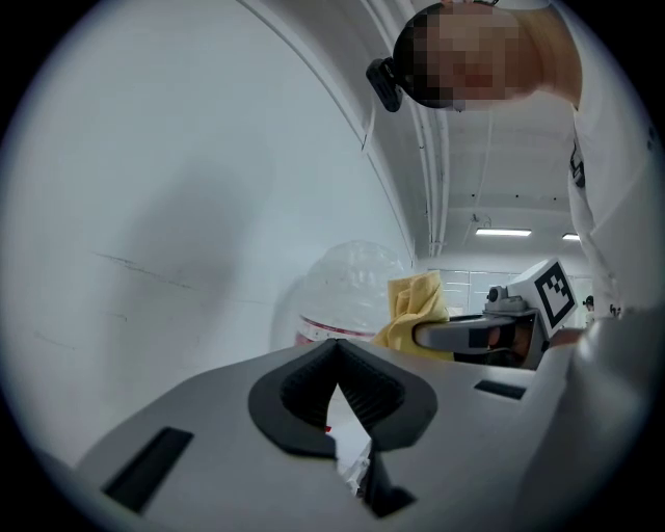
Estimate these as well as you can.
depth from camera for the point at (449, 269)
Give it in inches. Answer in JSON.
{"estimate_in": 122.4}
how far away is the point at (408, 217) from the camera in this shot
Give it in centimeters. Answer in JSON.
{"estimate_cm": 226.8}
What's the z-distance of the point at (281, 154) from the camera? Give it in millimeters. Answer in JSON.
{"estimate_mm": 368}
